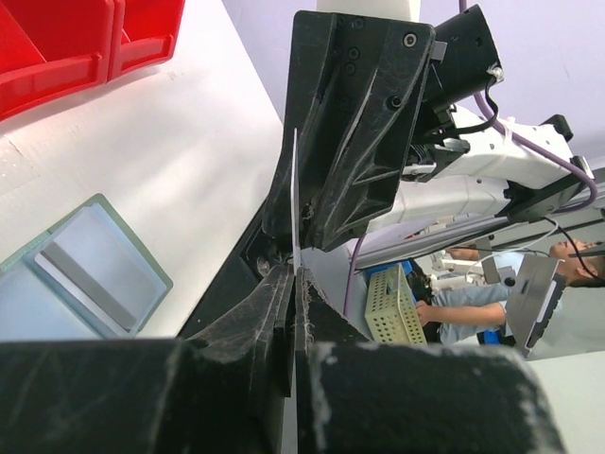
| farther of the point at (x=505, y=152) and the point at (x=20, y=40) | The point at (x=505, y=152) |
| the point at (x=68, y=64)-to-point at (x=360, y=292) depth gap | 61cm |
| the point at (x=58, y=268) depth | 25cm |
